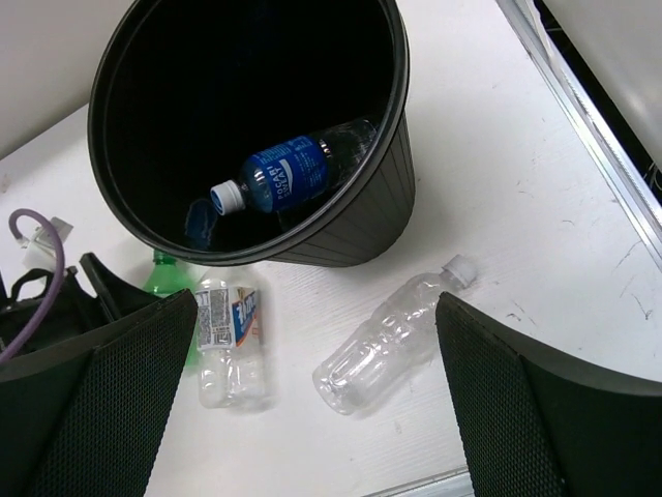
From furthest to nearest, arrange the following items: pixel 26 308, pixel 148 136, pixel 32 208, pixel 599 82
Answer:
pixel 32 208 > pixel 599 82 > pixel 26 308 > pixel 148 136

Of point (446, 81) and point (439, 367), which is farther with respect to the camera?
point (446, 81)

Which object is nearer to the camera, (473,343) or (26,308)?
(473,343)

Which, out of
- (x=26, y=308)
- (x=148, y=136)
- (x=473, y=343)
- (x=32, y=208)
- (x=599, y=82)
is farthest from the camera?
(x=32, y=208)

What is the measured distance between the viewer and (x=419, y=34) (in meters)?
0.515

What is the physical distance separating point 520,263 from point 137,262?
0.524m

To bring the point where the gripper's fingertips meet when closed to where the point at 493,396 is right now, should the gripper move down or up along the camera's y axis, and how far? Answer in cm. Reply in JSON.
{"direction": "down", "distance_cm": 1.7}

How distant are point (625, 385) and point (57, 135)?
850 mm

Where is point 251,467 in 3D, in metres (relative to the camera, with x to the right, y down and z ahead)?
(-0.100, 0.267, 0.505)

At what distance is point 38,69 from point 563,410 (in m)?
0.785

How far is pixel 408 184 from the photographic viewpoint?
0.394m

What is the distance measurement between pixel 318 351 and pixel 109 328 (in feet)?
1.340

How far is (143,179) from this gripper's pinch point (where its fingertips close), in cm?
23.8

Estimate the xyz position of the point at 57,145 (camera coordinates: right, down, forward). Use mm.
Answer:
(-473, -189, 691)

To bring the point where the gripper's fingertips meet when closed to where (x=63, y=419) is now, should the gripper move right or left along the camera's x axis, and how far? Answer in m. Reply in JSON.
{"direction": "left", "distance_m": 0.046}

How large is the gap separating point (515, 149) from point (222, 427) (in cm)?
49.7

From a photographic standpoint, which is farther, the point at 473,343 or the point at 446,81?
the point at 446,81

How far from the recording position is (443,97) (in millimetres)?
494

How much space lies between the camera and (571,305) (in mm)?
421

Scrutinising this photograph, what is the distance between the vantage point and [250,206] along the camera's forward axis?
14.42 inches

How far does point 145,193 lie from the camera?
12.46 inches

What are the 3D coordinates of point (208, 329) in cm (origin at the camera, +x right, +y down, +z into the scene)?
(-14.6, 8.9, 47.9)

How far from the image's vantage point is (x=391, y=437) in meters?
0.459

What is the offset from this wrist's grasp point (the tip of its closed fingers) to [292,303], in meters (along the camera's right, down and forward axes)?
(-0.044, 0.046, 0.370)

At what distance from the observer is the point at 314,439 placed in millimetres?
486

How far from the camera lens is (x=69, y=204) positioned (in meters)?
0.663

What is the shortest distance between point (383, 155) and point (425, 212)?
0.265 metres
